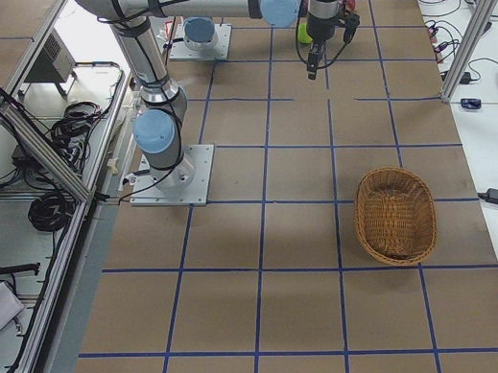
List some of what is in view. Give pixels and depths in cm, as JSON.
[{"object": "woven wicker basket", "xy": [401, 199], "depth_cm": 116.2}, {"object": "aluminium frame post", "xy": [481, 17], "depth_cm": 110.8}]
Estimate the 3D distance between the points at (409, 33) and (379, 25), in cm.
14.4
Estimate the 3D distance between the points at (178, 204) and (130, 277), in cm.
27.4
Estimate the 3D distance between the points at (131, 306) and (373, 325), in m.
0.686
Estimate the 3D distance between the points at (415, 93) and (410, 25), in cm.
47.6
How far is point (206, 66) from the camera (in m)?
1.517
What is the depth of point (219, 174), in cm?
124.2
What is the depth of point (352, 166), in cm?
125.6
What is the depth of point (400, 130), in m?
1.341
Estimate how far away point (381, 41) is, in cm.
161.2
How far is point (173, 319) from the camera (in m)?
0.993
